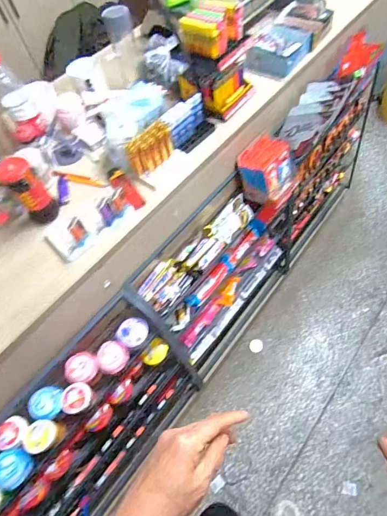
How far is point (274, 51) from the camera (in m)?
0.934
